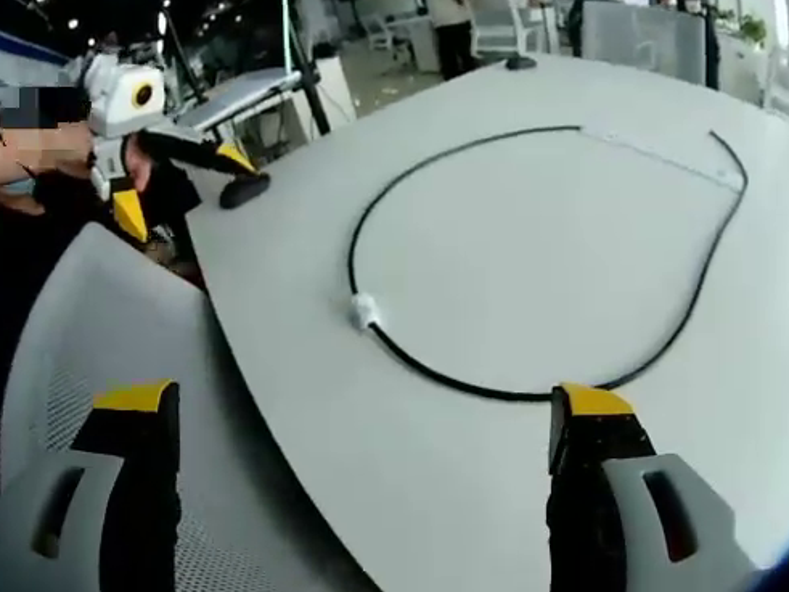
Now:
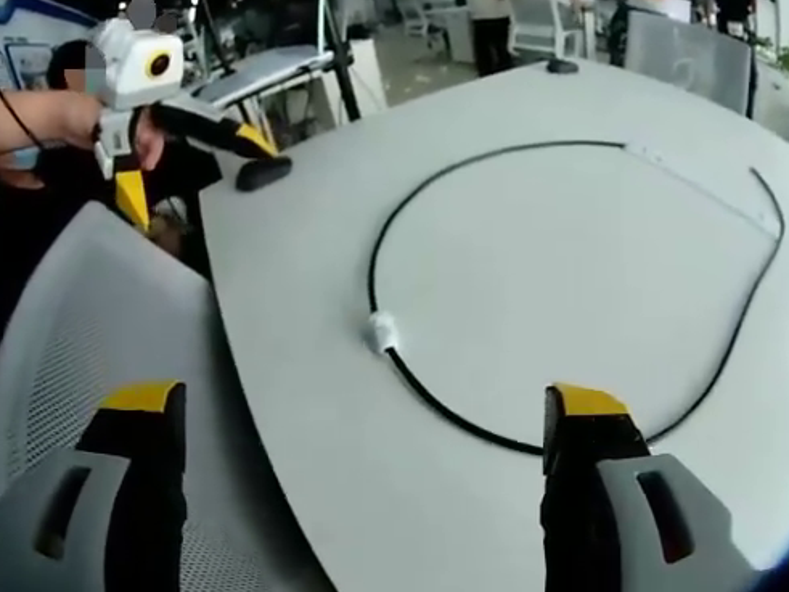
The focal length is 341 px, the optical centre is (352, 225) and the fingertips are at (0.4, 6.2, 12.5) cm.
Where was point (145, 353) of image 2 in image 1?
[149, 356]
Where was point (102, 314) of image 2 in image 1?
[107, 323]
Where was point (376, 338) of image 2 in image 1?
[358, 317]
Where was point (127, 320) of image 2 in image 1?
[131, 328]
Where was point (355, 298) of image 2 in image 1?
[338, 286]
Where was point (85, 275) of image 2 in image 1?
[89, 291]
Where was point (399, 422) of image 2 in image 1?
[386, 387]
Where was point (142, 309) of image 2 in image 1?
[144, 318]
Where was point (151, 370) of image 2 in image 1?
[157, 371]
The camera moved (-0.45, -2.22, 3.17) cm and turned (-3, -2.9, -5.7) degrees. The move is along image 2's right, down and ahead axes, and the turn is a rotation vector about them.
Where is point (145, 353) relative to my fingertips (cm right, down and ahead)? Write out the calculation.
Match in image 1: (149, 356)
Lens distortion: too large to triangulate
Depth: about 23.7 cm
Right of the camera: about -17.6 cm
Down from the camera: about 10.8 cm
Offset = (right, down, depth) - fingertips = (-17.6, 10.8, 23.7) - (0.4, 6.2, 12.5) = (-18.0, 4.6, 11.2) cm
Would closing now pinch that exact spot? no
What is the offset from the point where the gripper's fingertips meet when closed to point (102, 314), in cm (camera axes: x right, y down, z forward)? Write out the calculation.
Match in image 1: (107, 323)
Lens distortion: too large to triangulate
Depth: about 22.4 cm
Right of the camera: about -21.2 cm
Down from the camera: about 7.5 cm
Offset = (right, down, depth) - fingertips = (-21.2, 7.5, 22.4) - (0.4, 6.2, 12.5) = (-21.6, 1.3, 9.9) cm
Would closing now pinch that exact spot? no
